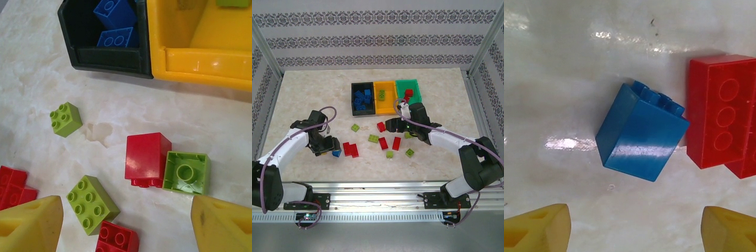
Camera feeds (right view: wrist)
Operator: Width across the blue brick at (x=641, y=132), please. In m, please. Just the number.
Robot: 0.043
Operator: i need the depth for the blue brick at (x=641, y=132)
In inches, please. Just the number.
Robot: 4.5
